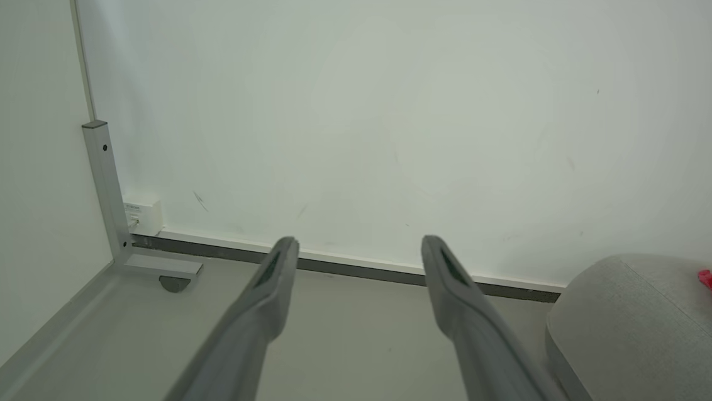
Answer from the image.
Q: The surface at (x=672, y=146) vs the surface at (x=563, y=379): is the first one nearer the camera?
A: no
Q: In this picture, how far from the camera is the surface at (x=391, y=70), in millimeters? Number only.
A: 661
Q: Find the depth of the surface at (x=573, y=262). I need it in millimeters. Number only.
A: 880
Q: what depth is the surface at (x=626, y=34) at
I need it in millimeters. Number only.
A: 632
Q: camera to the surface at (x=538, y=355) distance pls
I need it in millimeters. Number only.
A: 715
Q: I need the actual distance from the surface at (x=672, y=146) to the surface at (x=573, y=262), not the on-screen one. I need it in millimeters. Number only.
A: 374
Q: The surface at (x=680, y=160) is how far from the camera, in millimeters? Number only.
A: 746
